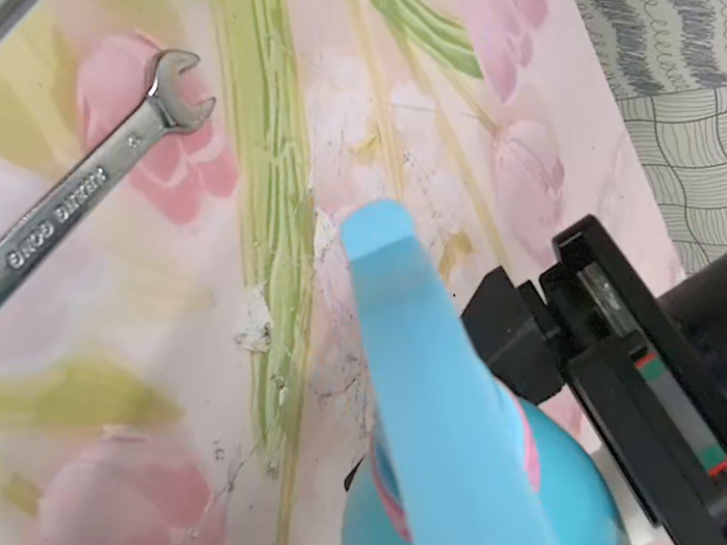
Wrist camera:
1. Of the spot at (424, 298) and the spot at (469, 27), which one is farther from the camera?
spot at (469, 27)
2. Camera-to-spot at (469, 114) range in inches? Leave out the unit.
15.9
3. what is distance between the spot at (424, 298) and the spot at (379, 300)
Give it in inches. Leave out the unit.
0.3
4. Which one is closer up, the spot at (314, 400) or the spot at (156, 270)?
spot at (156, 270)
